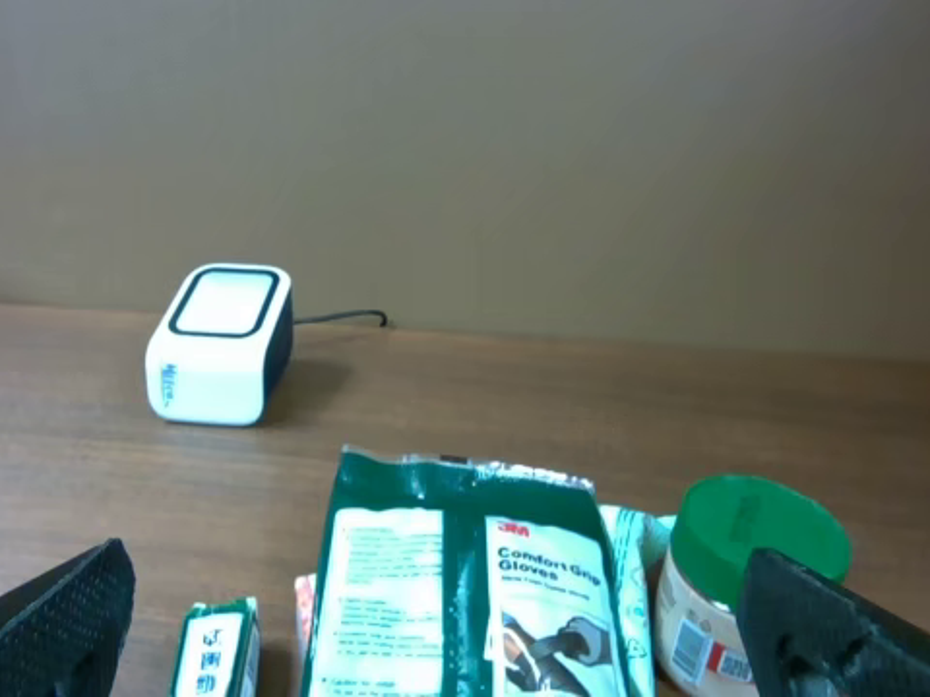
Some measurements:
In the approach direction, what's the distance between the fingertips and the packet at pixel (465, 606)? approx. 118 millimetres
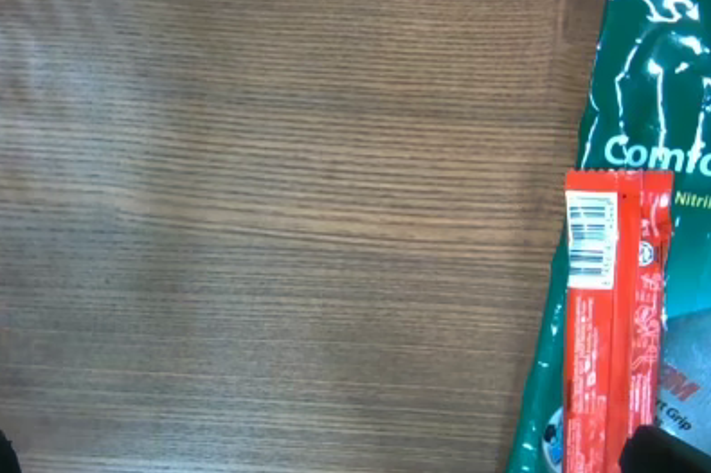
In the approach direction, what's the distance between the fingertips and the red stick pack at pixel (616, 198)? approx. 109 millimetres
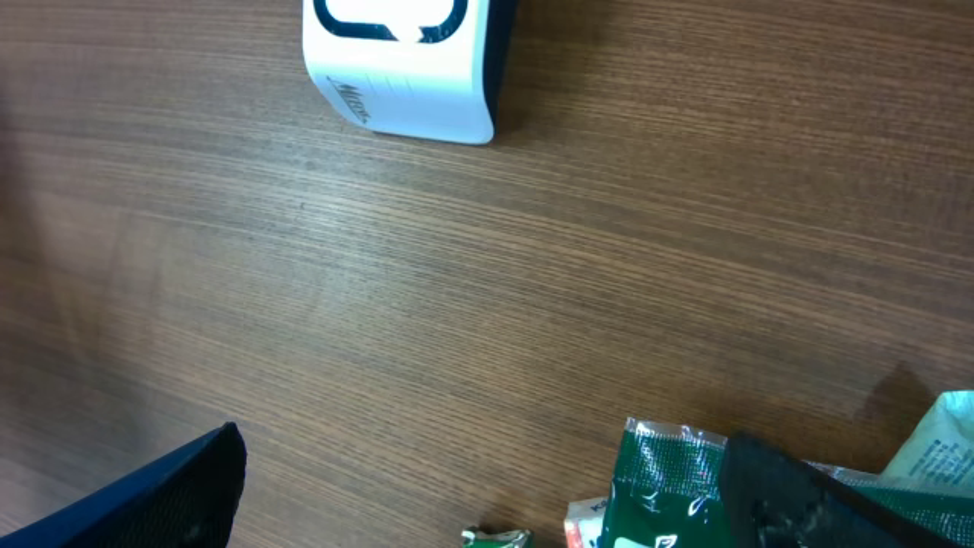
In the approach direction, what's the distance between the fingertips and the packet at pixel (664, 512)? approx. 51 millimetres
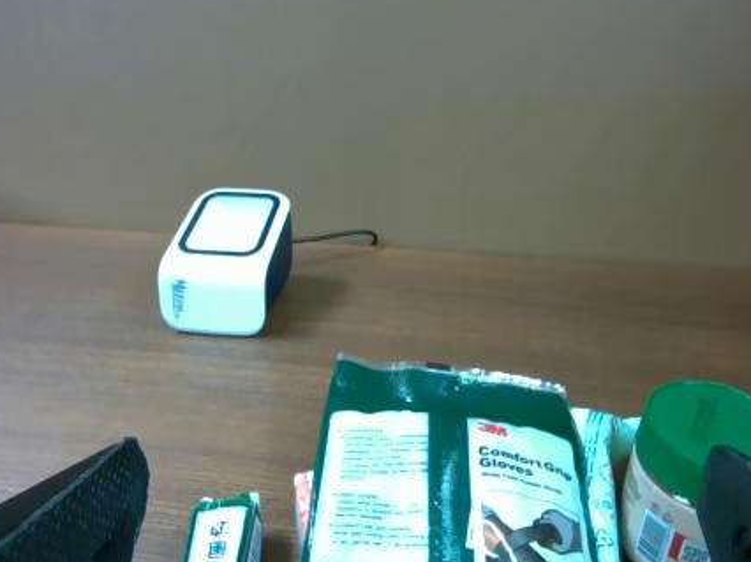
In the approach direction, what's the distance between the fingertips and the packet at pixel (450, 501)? approx. 117 millimetres
